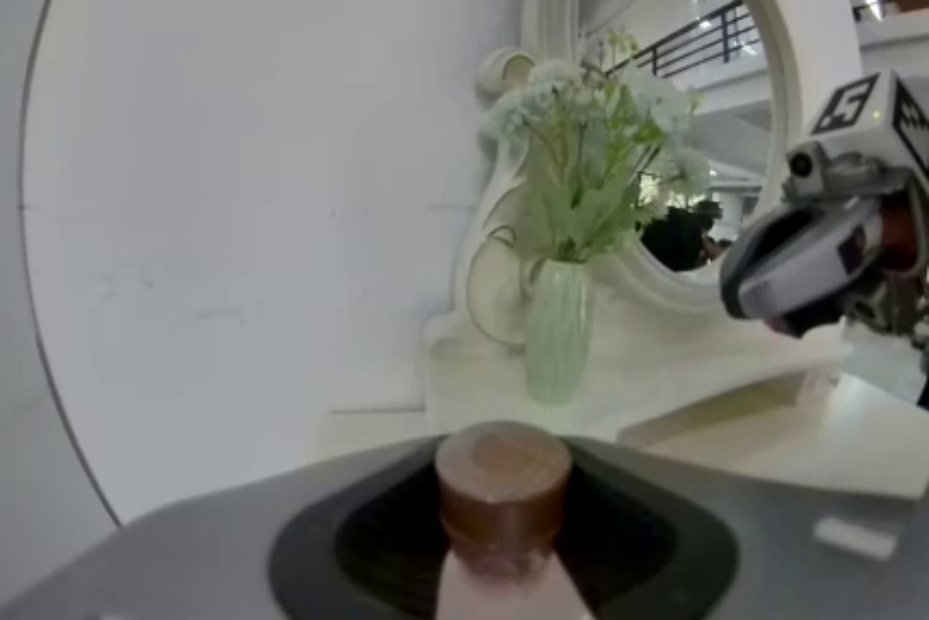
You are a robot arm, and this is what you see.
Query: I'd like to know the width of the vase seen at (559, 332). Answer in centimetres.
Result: 5.4 centimetres
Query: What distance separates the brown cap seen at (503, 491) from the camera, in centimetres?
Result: 7.6 centimetres
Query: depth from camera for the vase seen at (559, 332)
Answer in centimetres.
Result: 26.6 centimetres
